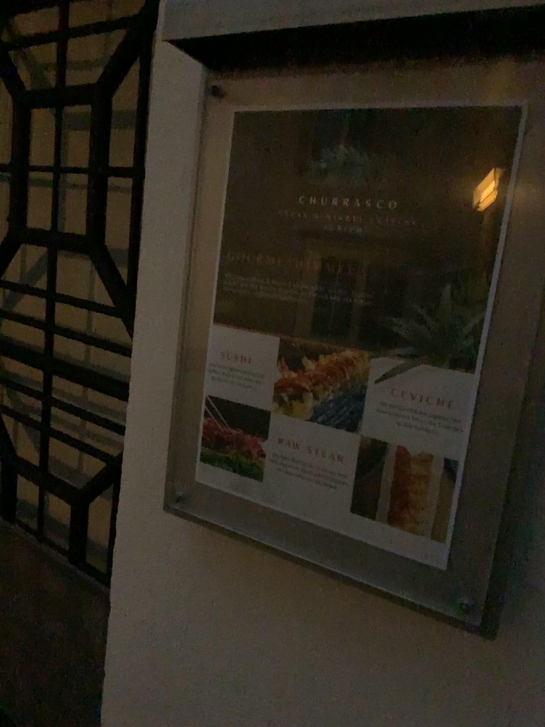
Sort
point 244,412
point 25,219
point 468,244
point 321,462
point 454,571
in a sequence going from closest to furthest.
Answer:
1. point 468,244
2. point 454,571
3. point 321,462
4. point 244,412
5. point 25,219

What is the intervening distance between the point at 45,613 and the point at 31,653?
0.15 metres

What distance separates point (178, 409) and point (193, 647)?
0.33 m

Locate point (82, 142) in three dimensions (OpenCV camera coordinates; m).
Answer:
(-0.49, -0.56, 1.57)

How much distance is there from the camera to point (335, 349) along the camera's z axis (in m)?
0.61

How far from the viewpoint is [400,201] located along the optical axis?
0.56 m

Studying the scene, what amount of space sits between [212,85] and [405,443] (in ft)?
1.43

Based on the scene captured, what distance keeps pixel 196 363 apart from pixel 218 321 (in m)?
0.06

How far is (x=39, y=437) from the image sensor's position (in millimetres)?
1661

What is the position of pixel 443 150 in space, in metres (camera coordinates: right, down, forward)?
(0.15, -0.18, 0.54)

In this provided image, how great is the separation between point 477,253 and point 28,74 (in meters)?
1.52

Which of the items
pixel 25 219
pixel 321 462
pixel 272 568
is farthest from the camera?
pixel 25 219

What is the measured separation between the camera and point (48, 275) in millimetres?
1503

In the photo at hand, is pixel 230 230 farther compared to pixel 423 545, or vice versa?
pixel 230 230

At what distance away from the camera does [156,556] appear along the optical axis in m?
0.81

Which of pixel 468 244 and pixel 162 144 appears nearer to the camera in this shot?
pixel 468 244

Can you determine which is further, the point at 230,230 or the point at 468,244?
the point at 230,230

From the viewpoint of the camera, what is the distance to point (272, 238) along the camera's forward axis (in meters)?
0.63

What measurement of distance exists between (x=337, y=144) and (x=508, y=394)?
0.93 feet

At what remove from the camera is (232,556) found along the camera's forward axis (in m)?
0.75

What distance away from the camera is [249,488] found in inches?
26.7

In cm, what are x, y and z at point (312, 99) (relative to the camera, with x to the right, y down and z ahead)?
(4, -25, 60)

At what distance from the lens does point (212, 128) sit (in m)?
0.67
